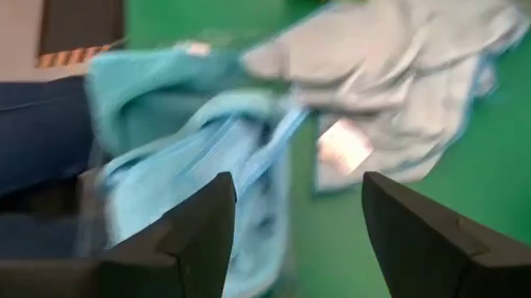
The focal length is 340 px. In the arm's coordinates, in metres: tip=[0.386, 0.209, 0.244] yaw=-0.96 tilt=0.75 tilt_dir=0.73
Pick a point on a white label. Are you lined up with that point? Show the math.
White label: pixel (344, 143)
Spot straight below the gripper: (303, 247)
Offset right in the picture ≈ 0.048 m
Offset up in the picture ≈ 0.107 m
Picture right, in the arm's axes = (cos(yaw), sin(yaw)) = (cos(-0.96), sin(-0.96)) = (0.574, -0.819)
Picture up, in the arm's axes = (-sin(yaw), cos(yaw)) = (0.819, 0.574)
Move = offset right × picture right + offset up × picture up = 0.048 × (0.574, -0.819) + 0.107 × (0.819, 0.574) = (0.115, 0.022) m
New position = tip + move = (0.386, 0.209) + (0.115, 0.022) = (0.501, 0.231) m
Length of the move = √(0.115² + 0.022²) = 0.117 m
Lined up (within 0.02 m)? 0.117 ≥ 0.02, so no
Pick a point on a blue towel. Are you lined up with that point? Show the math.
Blue towel: pixel (180, 133)
Spot straight below the gripper: (303, 247)
Offset right in the picture ≈ -0.104 m
Offset up in the picture ≈ 0.090 m
Picture right, in the arm's axes = (cos(yaw), sin(yaw)) = (cos(-0.96), sin(-0.96)) = (0.574, -0.819)
Picture up, in the arm's axes = (-sin(yaw), cos(yaw)) = (0.819, 0.574)
Move = offset right × picture right + offset up × picture up = -0.104 × (0.574, -0.819) + 0.090 × (0.819, 0.574) = (0.014, 0.137) m
New position = tip + move = (0.386, 0.209) + (0.014, 0.137) = (0.400, 0.346) m
Length of the move = √(0.014² + 0.137²) = 0.138 m
Lined up (within 0.02 m)? 0.138 ≥ 0.02, so no
